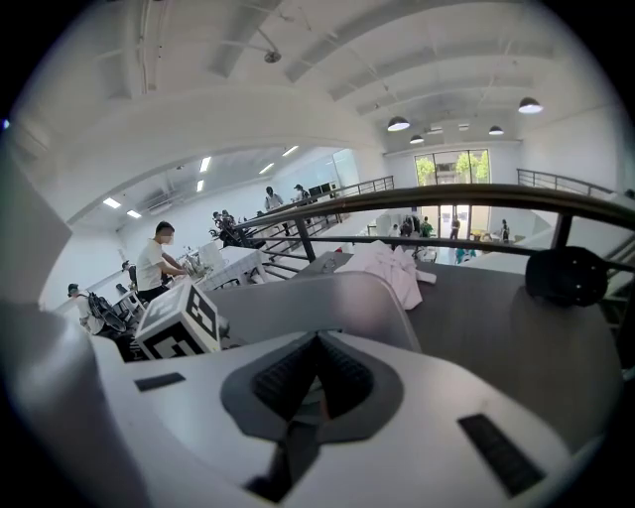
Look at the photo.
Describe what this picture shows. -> A fisheye view from a gripper shows a bright white indoor space with a dark railing, a crumpled pale cloth and a black cap on a dark surface, a cube with black-and-white markers, and several people in the background.
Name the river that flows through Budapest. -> The Danube
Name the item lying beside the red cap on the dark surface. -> The cap is black; a crumpled pale cloth lies on the same surface.
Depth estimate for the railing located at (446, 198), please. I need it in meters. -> 0.44 m
